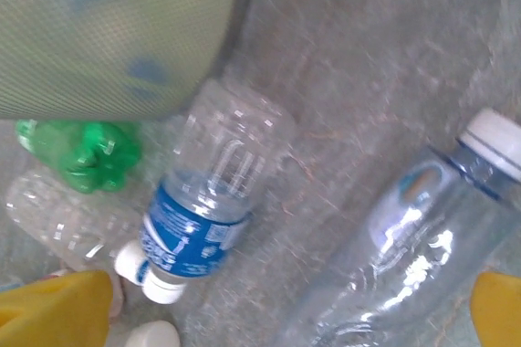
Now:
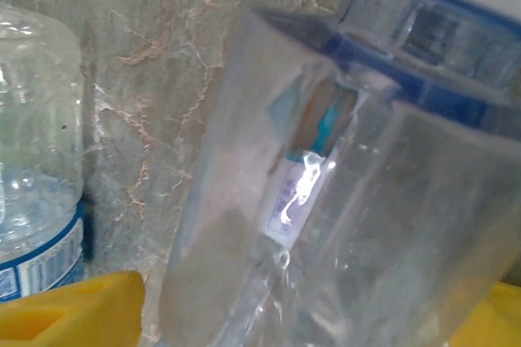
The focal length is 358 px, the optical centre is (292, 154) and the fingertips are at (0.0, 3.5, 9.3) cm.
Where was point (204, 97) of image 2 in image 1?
[356, 166]
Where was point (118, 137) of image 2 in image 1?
[290, 172]
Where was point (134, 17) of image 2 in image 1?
[329, 118]
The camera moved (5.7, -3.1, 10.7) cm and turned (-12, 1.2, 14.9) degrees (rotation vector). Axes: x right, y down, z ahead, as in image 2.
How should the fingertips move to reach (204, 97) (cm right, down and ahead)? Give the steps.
In image 1: (356, 166)
Lens distortion: small
Without the rotation = (356, 166) rotated by (12, -1.2, -14.9) degrees = (341, 75)
Disparity in x = 341 - 204 = 137 px
Pixels from centre = 341 - 292 = 49 px
Depth = (focal length * move right - pixels from centre * move ahead) / disparity = (358 * 5.7 - 49 * 10.7) / 137 = (2040.6 - 524.3) / 137 = 1516.3 / 137 = 11.1 cm
Right of the camera = (x - centre x) * depth / focal length = (204 - 292) * 11.1 / 358 = -2.7 cm
Down from the camera = (y - centre y) * depth / focal length = (97 - 154) * 11.1 / 358 = -1.8 cm
Offset = (right, down, depth) - fingertips = (-2.7, -1.8, 11.1) - (0.0, 3.5, 9.3) = (-2.7, -5.3, 1.8) cm
If I closed now, would that point be between the fingertips? no
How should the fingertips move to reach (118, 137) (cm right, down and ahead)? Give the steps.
In image 1: (290, 172)
Lens distortion: small
Without the rotation = (290, 172) rotated by (12, -1.2, -14.9) degrees = (277, 98)
Disparity in x = 277 - 118 = 159 px
Pixels from centre = 277 - 292 = -15 px
Depth = (focal length * move right - pixels from centre * move ahead) / disparity = (358 * 5.7 - (-15) * 10.7) / 159 = (2040.6 - (-160.5)) / 159 = 2201.1 / 159 = 13.8 cm
Right of the camera = (x - centre x) * depth / focal length = (118 - 292) * 13.8 / 358 = -6.7 cm
Down from the camera = (y - centre y) * depth / focal length = (137 - 154) * 13.8 / 358 = -0.7 cm
Offset = (right, down, depth) - fingertips = (-6.7, -0.7, 13.8) - (0.0, 3.5, 9.3) = (-6.7, -4.2, 4.5) cm
If I closed now, would that point be between the fingertips? no
